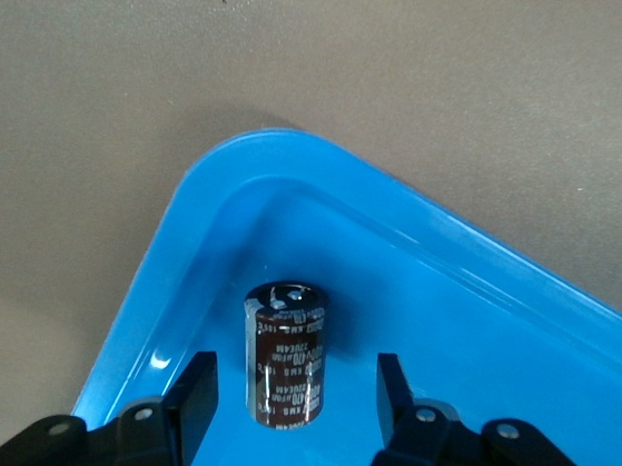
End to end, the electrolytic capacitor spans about 52 millimetres.
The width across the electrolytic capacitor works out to 27 millimetres.
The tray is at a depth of 169 millimetres.
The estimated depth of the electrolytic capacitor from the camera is 146 millimetres.
